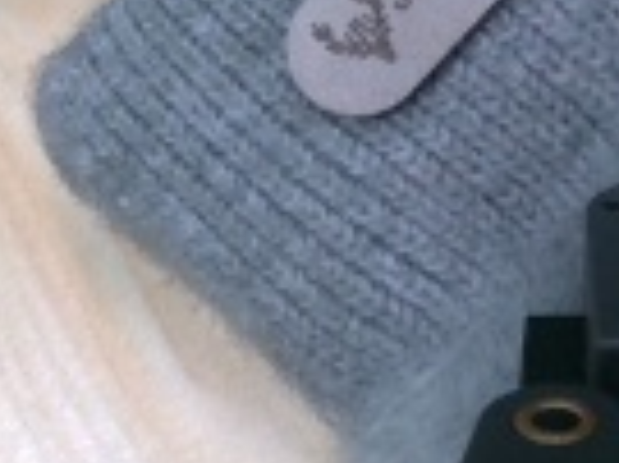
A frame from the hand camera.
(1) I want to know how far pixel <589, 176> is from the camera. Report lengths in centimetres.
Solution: roughly 10.4 centimetres
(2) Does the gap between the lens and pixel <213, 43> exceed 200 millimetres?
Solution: no
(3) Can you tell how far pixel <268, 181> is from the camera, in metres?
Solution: roughly 0.104 metres
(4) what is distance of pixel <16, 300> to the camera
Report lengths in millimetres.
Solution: roughly 148 millimetres
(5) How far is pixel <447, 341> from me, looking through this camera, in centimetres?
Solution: roughly 9.9 centimetres
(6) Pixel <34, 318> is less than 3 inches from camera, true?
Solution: no
